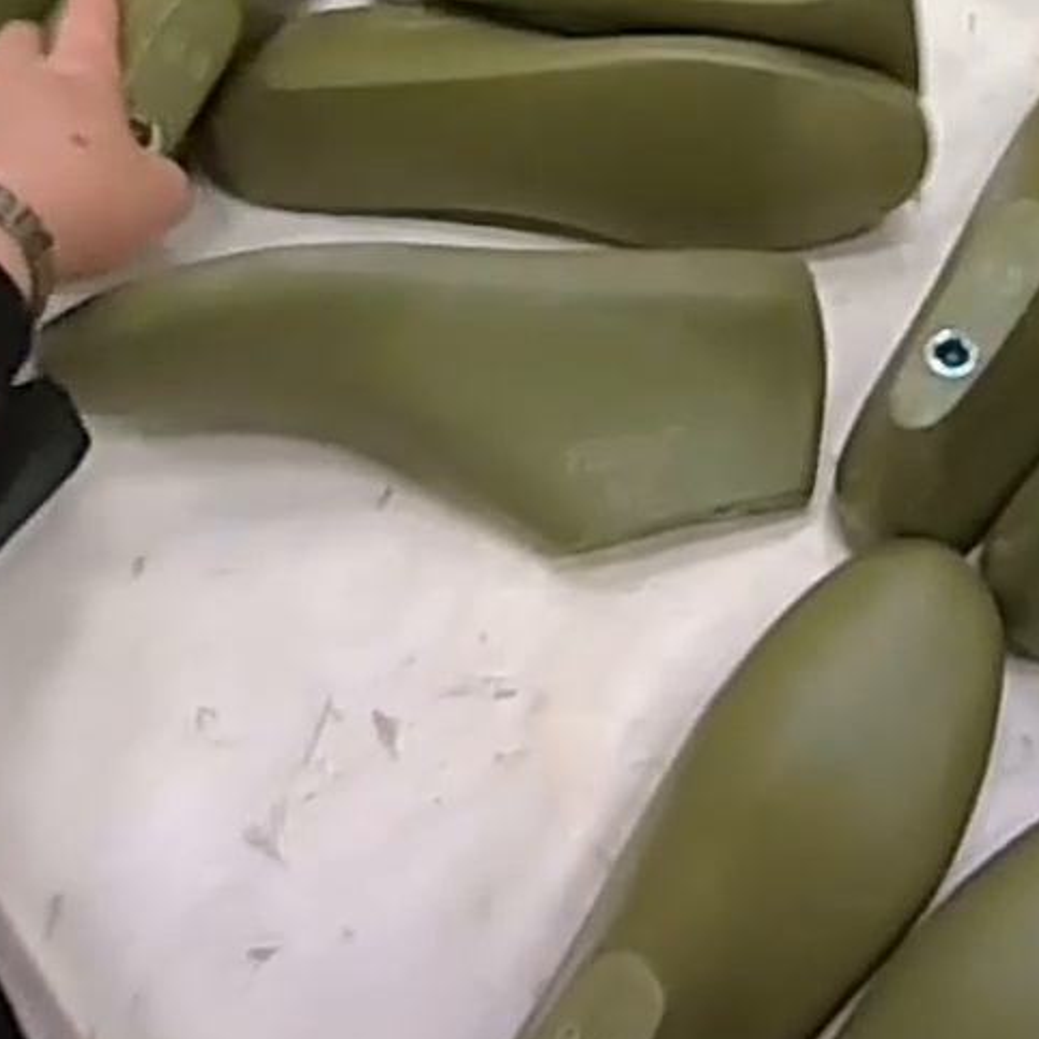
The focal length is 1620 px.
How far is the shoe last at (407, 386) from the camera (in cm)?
54.7
